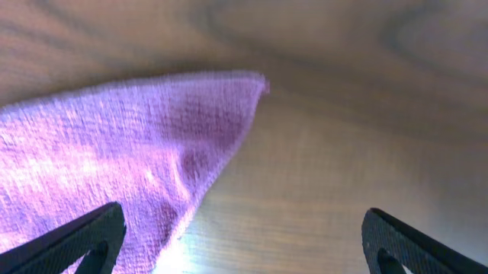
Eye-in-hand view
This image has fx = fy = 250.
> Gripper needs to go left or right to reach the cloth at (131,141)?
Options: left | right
left
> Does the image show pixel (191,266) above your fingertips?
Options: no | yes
no
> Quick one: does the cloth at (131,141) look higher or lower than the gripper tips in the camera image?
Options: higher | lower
higher
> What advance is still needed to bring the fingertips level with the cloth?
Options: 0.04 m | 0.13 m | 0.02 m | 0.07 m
0.07 m
